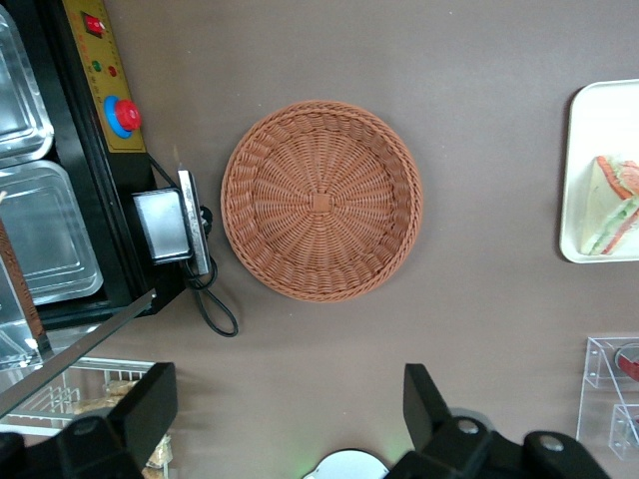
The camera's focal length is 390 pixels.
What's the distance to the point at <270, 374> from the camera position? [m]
Approximately 0.694 m.
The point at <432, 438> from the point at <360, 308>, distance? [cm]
Approximately 55.6 cm.
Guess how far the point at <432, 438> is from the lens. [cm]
Approximately 10.0 cm.
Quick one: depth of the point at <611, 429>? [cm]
Approximately 67.1 cm.
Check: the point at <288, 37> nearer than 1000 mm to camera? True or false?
True.
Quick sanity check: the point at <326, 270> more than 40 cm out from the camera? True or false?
True.
